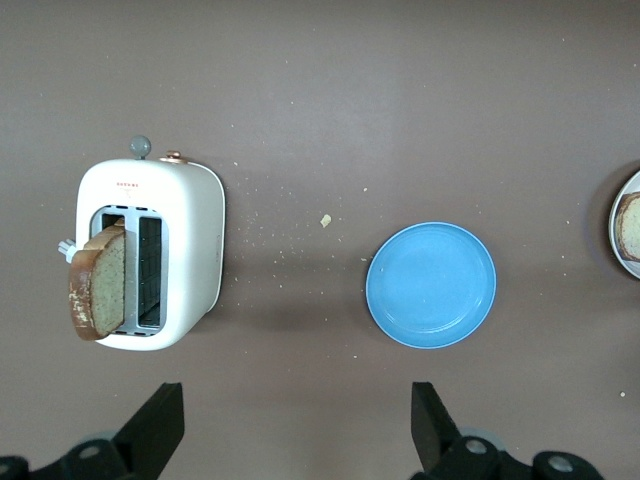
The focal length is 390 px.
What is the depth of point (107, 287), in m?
0.400
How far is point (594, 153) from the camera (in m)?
0.575
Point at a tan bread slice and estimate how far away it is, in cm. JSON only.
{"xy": [96, 275], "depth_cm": 37.6}
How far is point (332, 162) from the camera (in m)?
0.575
